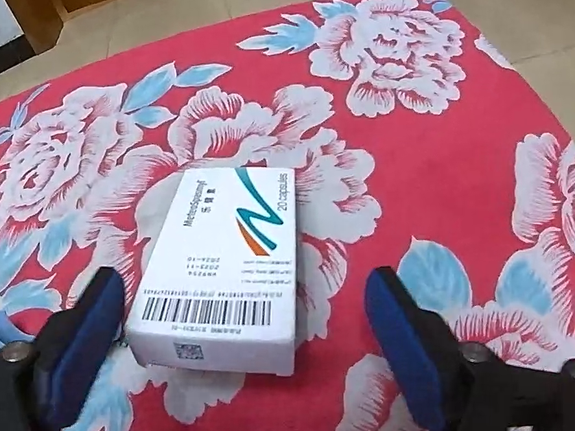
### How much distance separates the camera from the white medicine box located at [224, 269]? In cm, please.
The camera is separated from the white medicine box located at [224, 269] by 12.2 centimetres.

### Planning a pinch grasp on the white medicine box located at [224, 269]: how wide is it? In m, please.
For the white medicine box located at [224, 269], the width is 0.049 metres.

